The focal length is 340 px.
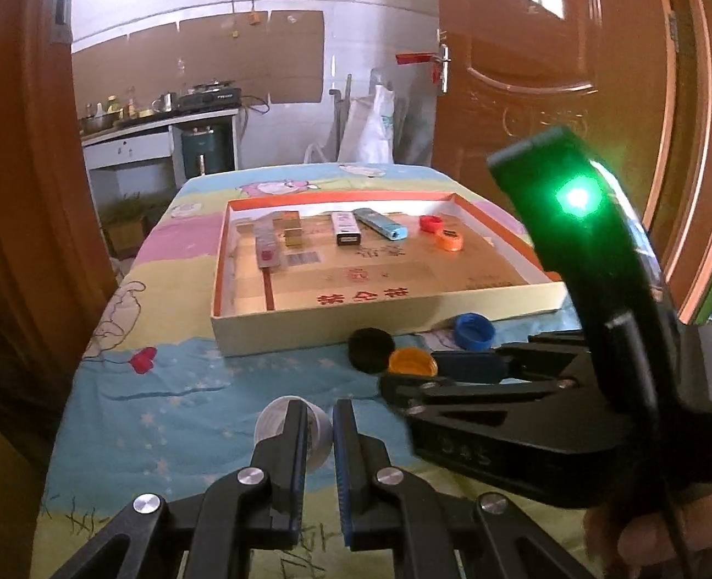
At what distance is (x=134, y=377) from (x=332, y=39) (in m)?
2.277

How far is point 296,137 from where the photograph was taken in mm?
1974

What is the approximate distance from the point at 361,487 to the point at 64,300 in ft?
0.824

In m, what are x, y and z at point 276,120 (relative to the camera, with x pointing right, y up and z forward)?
(-0.468, 1.067, 1.881)

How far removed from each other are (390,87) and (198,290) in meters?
2.206

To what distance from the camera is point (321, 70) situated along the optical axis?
183.2cm

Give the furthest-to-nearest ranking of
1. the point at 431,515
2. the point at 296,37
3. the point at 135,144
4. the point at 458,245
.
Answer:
the point at 296,37 > the point at 135,144 > the point at 458,245 > the point at 431,515

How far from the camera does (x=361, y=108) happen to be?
1535mm

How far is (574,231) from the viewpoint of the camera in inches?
2.81

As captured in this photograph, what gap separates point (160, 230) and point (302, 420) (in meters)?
0.377

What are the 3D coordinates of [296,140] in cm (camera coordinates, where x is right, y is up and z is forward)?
(-35.5, 95.8, 198.2)

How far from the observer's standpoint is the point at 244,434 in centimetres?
16.1

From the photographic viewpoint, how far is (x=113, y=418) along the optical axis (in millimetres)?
152

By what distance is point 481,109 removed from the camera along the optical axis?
2.821ft

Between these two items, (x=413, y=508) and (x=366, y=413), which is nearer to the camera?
(x=413, y=508)

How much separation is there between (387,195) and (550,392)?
1.196 ft

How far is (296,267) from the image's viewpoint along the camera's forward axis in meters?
0.301

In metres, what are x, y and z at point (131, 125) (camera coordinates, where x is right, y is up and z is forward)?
(-1.076, 0.853, 1.259)

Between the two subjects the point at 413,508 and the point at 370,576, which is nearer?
the point at 413,508

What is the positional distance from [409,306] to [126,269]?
6.020ft

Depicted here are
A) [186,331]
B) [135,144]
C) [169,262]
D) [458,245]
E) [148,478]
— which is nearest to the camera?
[148,478]

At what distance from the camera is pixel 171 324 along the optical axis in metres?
0.228

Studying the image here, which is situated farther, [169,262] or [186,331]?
[169,262]
